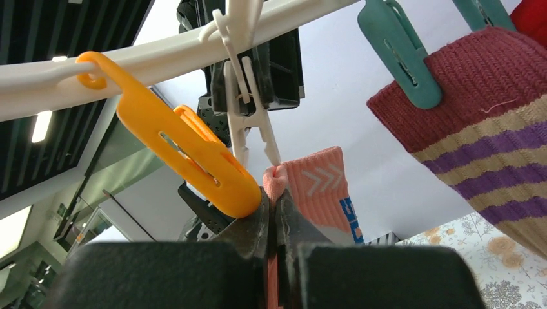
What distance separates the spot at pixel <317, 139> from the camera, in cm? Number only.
74.7
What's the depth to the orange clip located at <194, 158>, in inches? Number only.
3.9
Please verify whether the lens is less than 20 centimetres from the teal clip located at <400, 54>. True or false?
True.
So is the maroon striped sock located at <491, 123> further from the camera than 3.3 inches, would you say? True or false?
True.
